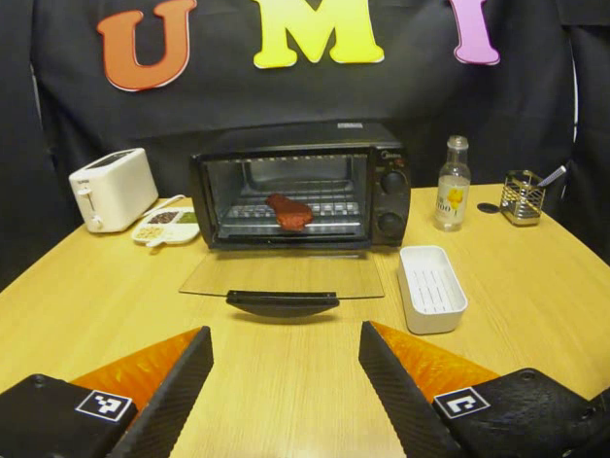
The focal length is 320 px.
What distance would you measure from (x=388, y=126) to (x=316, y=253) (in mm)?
441

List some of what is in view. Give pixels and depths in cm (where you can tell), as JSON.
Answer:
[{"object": "black electric oven", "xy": [296, 183], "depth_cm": 66.9}, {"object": "glass bottle", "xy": [452, 187]}, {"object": "wooden table", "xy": [273, 398], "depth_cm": 26.6}, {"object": "dark handle", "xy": [282, 300], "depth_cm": 34.9}, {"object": "empty white tray", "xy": [432, 289], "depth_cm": 38.9}, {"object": "white toaster", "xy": [114, 191], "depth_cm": 55.4}]

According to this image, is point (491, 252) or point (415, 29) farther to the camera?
point (415, 29)

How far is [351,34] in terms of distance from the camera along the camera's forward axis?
0.633 meters

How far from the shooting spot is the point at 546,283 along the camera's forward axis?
362 millimetres

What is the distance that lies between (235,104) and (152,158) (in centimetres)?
27.8

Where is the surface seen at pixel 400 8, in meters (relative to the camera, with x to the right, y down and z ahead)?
(0.268, -0.649, 0.593)

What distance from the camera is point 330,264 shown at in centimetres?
48.0

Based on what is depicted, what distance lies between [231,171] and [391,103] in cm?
44.9

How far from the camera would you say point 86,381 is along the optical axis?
0.080 meters

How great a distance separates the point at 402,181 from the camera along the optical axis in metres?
0.419

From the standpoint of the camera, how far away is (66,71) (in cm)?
57.7

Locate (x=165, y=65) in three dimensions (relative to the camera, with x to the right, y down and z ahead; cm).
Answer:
(-35.9, -47.3, 63.8)

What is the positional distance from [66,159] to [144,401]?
0.975 meters

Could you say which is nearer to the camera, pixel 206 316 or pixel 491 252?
pixel 206 316

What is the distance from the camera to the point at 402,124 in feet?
2.365

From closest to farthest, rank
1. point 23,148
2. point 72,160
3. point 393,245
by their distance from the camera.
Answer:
point 393,245 → point 23,148 → point 72,160

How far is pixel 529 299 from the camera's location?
0.341 meters
